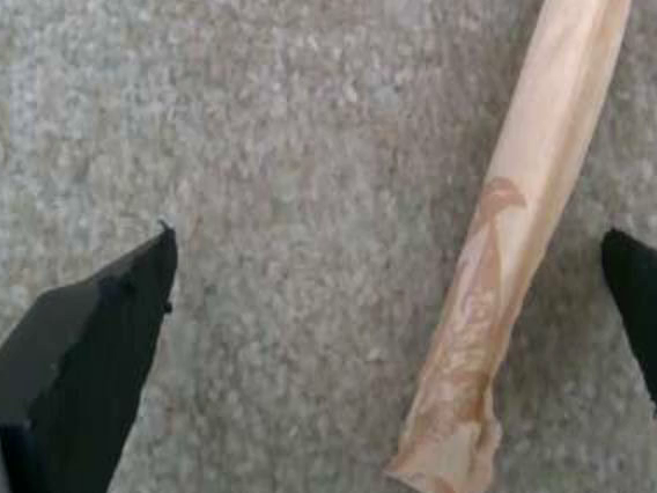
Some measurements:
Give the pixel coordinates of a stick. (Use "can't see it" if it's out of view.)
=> (539,132)
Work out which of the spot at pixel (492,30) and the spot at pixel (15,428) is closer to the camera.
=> The spot at pixel (15,428)
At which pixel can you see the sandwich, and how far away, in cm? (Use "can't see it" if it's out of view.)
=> can't see it
